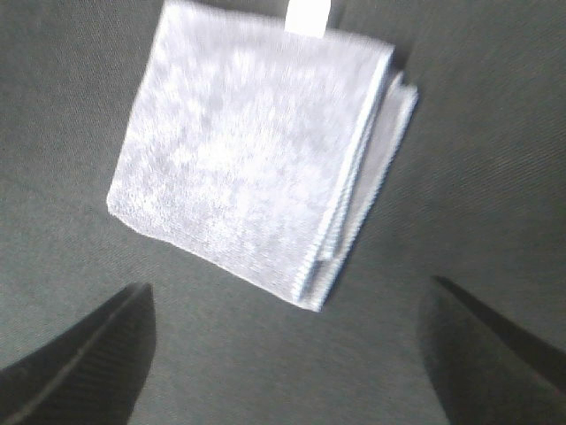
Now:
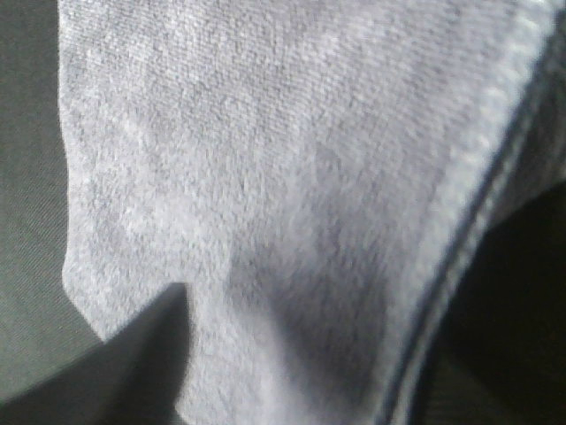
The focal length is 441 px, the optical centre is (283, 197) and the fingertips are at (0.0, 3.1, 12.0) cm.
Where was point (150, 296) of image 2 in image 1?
[189, 196]
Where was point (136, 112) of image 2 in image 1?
[200, 97]
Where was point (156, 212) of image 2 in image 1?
[200, 149]
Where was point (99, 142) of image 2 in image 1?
[165, 113]
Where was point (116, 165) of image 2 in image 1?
[173, 125]
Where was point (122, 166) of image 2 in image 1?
[178, 126]
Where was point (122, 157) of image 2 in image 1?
[180, 121]
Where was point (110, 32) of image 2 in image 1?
[192, 57]
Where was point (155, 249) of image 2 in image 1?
[196, 169]
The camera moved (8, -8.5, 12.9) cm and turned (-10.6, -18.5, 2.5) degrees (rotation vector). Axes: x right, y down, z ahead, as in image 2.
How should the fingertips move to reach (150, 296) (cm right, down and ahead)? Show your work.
Match in image 1: (189, 196)
Lens distortion: small
Corrected for the turn = (189, 196) rotated by (10.6, 18.5, -2.5) degrees = (331, 114)
Shift in y = 114 - 296 = -182 px
Pixels from centre = 114 - 197 = -83 px
Depth = (focal length * move down - pixels from centre * move ahead) / shift = (441 * (-8.5) - (-83) * 12.9) / (-182) = (-3748.5 - (-1070.7)) / (-182) = -2677.8 / (-182) = 14.7 cm
Right of the camera = (x - centre x) * depth / focal length = (150 - 283) * 14.7 / 441 = -4.4 cm
Down from the camera = (y - centre y) * depth / focal length = (296 - 197) * 14.7 / 441 = 3.3 cm
Offset = (right, down, depth) - fingertips = (-4.4, 3.3, 14.7) - (0.0, 3.1, 12.0) = (-4.4, 0.2, 2.7) cm
Between the fingers? no
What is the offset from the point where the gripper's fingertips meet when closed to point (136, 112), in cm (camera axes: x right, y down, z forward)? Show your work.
Match in image 1: (200, 97)
Lens distortion: small
Corrected for the turn = (200, 97) rotated by (10.6, 18.5, -2.5) degrees = (337, 8)
Shift in x = 337 - 136 = 201 px
Pixels from centre = 337 - 283 = 54 px
Depth = (focal length * move right - pixels from centre * move ahead) / shift = (441 * 8 - 54 * 12.9) / 201 = (3528 - 696.6) / 201 = 2831.4 / 201 = 14.1 cm
Right of the camera = (x - centre x) * depth / focal length = (136 - 283) * 14.1 / 441 = -4.7 cm
Down from the camera = (y - centre y) * depth / focal length = (112 - 197) * 14.1 / 441 = -2.7 cm
Offset = (right, down, depth) - fingertips = (-4.7, -2.7, 14.1) - (0.0, 3.1, 12.0) = (-4.7, -5.8, 2.1) cm
Between the fingers? no
